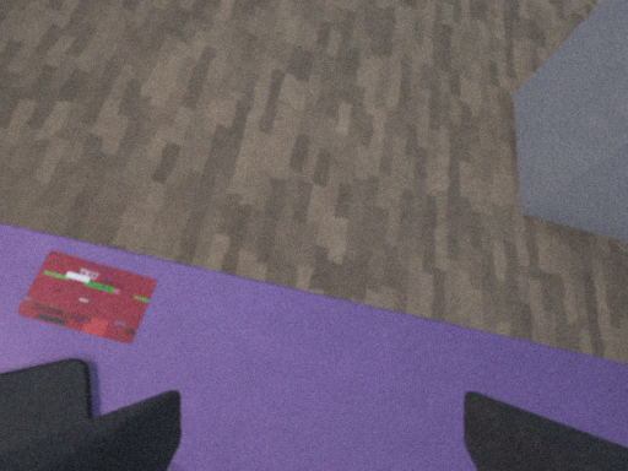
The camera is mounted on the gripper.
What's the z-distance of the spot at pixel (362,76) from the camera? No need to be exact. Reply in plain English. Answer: About 1.8 m from the camera.
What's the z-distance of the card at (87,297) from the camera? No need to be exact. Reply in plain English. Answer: About 0.3 m from the camera.
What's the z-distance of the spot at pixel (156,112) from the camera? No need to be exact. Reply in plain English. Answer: About 1.5 m from the camera.
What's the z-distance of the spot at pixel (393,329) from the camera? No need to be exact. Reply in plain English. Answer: About 0.4 m from the camera.
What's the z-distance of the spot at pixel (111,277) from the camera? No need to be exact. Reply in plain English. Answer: About 0.3 m from the camera.
